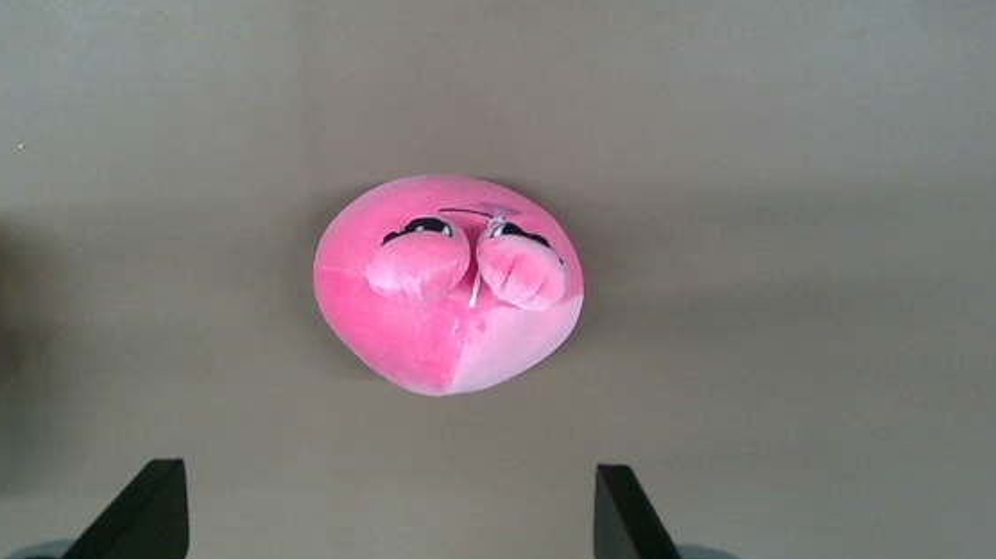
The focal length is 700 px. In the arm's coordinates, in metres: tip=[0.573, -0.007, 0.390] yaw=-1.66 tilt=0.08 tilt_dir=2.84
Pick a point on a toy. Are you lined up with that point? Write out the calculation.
Toy: pixel (446, 280)
Where the gripper would land: (426, 272)
Offset right in the picture: about 0.011 m
Offset up in the picture: about -0.007 m
Picture right, in the arm's axes = (cos(yaw), sin(yaw)) = (cos(-1.66), sin(-1.66)) = (-0.089, -0.996)
Picture up, in the arm's axes = (-sin(yaw), cos(yaw)) = (0.996, -0.089)
Move = offset right * picture right + offset up * picture up = 0.011 * (-0.089, -0.996) + (-0.007) * (0.996, -0.089) = (-0.008, -0.010) m
New position = tip + move = (0.573, -0.007) + (-0.008, -0.010) = (0.565, -0.017) m
Distance to move = sqrt((-0.008)^2 + (-0.010)^2) = 0.013 m
Lined up (within 0.02 m)? 0.013 < 0.02, so yes
